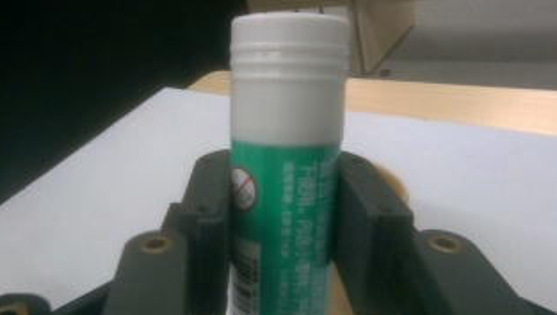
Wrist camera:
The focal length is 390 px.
[request] What distance separates the point at (443, 70) from the camera? Roughly is fine. Answer in a sentence.
[reply] The z-distance from the camera to the point at (443, 70) is 173 centimetres.
[request] closer to camera: the point at (420, 57) or the point at (34, 218)? Answer in a sentence.
[reply] The nearer to the camera, of the point at (420, 57) and the point at (34, 218), is the point at (34, 218).
[request] depth of the point at (148, 161)
Roughly is fine. Answer in a sentence.
[reply] Looking through the camera, the point at (148, 161) is about 43 centimetres away.
[request] Camera-to-green glue stick @ (287, 155) range? Roughly is fine. Answer in a sentence.
[reply] The camera is separated from the green glue stick @ (287, 155) by 8 centimetres.
[request] In this picture, how far from the camera is the point at (200, 8)? Roughly is fine. Answer in a sentence.
[reply] From the lens, the point at (200, 8) is about 112 centimetres away.
[request] depth from camera for the point at (554, 50)
Roughly is fine. Answer in a sentence.
[reply] The distance from the camera to the point at (554, 50) is 164 centimetres.
